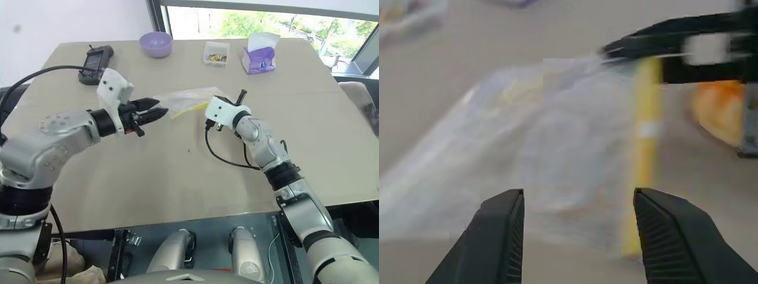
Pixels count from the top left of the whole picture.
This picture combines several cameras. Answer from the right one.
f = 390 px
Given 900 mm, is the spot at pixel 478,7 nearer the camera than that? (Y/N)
Y.
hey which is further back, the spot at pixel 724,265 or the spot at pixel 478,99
The spot at pixel 478,99.
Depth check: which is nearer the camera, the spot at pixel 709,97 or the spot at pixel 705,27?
The spot at pixel 705,27.
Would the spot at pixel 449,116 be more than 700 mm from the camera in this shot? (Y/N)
N.
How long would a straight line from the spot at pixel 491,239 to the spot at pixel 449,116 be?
269 mm.
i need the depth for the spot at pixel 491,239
70 mm.
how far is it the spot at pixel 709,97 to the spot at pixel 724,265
257 mm.
